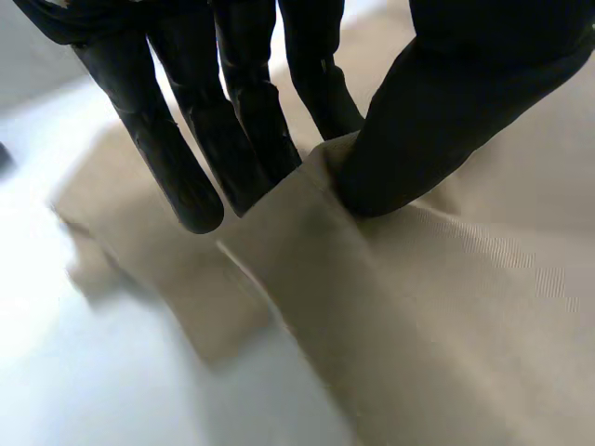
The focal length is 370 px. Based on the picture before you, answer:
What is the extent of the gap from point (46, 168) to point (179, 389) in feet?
0.912

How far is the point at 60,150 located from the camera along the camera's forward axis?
0.380m

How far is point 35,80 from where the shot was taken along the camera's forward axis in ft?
1.903

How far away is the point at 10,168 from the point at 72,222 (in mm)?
157

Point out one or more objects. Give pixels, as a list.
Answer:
- tan cloth (446, 315)

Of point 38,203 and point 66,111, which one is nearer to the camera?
point 38,203

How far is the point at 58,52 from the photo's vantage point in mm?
584

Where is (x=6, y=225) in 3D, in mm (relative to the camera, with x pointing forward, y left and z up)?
(292, 235, 1)

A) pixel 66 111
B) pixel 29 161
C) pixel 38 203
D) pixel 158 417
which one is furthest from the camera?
pixel 66 111

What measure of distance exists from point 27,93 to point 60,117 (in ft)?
0.609

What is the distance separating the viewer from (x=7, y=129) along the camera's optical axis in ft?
1.568

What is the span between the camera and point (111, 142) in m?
0.361

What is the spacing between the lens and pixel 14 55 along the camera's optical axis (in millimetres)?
552

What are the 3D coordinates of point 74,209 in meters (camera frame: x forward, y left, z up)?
(0.296, 0.183, 0.014)

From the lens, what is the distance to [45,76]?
585mm

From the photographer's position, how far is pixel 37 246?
0.894ft

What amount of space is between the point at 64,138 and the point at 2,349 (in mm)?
265

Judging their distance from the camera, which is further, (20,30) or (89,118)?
(20,30)
